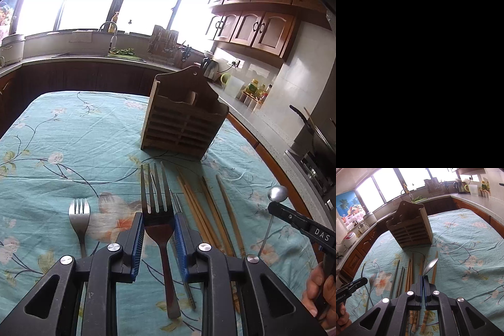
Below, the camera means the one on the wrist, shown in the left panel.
> Tell me how far it is between the slatted wooden utensil holder @ (182, 124) and the teal floral cloth @ (53, 145). No need to be exact.
approx. 0.26 metres
> What's the distance from my viewpoint to the point at (58, 66)? No need to be exact.
approx. 0.80 metres
> When you look at this photo, can you tell me which of the two, the teal floral cloth @ (53, 145) or the point at (129, 76), is positioned farther away from the camera that took it?
the point at (129, 76)
> depth from camera for the slatted wooden utensil holder @ (182, 124)
No need to be exact.
approx. 0.30 metres
> Could you work out the distance between the point at (265, 65) and the point at (129, 76)? No need to be exact.
approx. 1.25 metres
